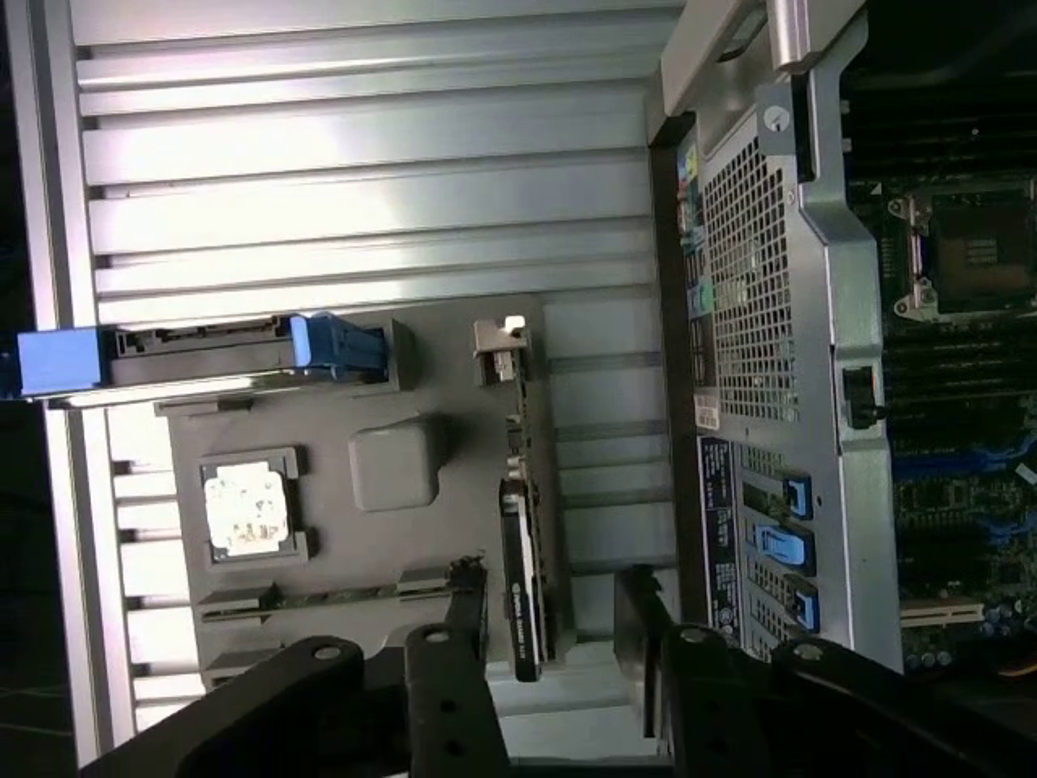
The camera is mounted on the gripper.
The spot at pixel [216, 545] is 2.4 centimetres above the tabletop.
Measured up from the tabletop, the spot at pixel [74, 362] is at 16.2 centimetres.
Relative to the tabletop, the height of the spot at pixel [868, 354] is 16.6 centimetres.
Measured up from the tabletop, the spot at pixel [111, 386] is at 15.8 centimetres.
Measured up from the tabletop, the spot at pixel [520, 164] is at 0.0 centimetres.
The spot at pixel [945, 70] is 2.5 centimetres above the tabletop.
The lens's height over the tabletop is 36.8 centimetres.
